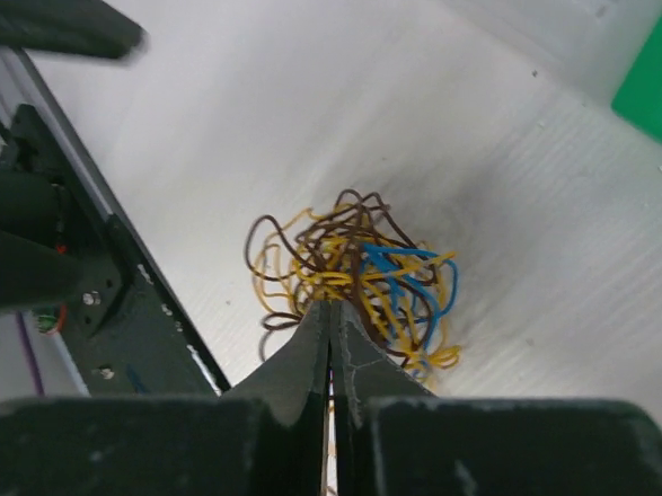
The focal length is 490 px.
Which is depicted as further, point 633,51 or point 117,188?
point 117,188

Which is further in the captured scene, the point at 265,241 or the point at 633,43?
the point at 265,241

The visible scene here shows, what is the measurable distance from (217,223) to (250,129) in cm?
5.9

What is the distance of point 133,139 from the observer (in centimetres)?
32.9

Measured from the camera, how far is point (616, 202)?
0.172 meters

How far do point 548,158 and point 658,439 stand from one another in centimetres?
17.1

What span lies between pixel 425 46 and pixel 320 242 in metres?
0.097

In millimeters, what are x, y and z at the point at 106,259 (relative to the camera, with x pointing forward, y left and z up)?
(333, 153, -8)

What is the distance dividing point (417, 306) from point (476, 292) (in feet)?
0.082

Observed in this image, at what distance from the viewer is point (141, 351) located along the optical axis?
1.072 ft

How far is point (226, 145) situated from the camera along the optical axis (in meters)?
0.280

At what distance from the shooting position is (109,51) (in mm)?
100

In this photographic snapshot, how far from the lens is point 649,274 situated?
16.7 centimetres

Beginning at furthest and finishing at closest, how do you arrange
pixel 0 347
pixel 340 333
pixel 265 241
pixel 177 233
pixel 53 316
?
pixel 0 347, pixel 53 316, pixel 177 233, pixel 265 241, pixel 340 333

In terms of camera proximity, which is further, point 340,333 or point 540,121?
point 540,121

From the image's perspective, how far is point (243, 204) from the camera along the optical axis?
0.275 meters

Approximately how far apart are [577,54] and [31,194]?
1.126ft

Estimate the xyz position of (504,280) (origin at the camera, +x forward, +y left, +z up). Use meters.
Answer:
(0.195, -0.070, -0.013)

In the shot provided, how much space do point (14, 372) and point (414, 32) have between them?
444mm

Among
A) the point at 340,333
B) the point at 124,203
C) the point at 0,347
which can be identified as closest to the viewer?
the point at 340,333

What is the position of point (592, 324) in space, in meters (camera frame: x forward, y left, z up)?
(0.177, -0.096, -0.028)

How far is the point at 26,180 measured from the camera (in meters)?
0.343

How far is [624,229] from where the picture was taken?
0.171 m
